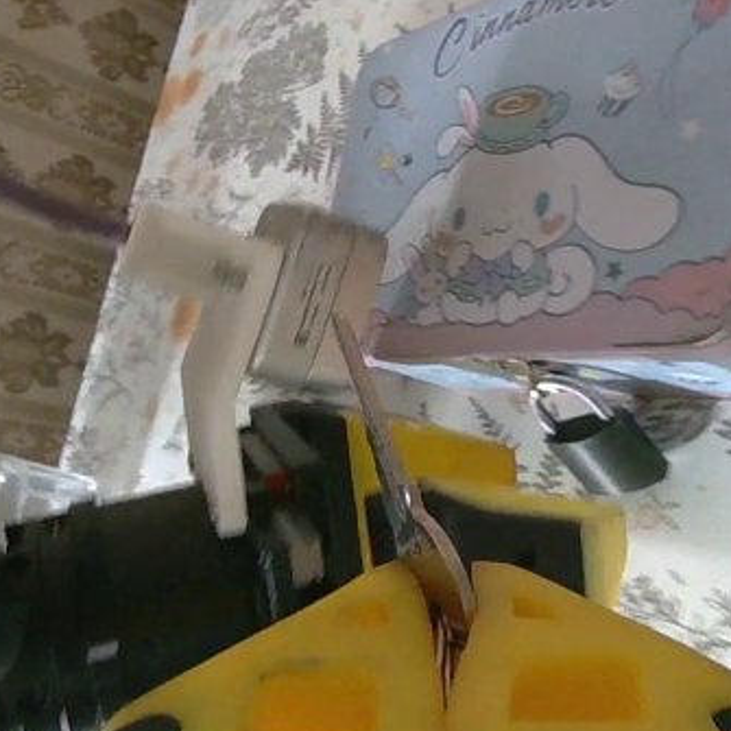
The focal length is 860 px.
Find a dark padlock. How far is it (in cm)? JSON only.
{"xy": [605, 446], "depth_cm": 27.4}
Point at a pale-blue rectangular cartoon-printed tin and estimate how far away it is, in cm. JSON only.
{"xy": [598, 160], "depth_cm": 24.3}
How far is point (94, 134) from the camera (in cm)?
75.0
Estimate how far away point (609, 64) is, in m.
0.249
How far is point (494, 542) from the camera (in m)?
0.194
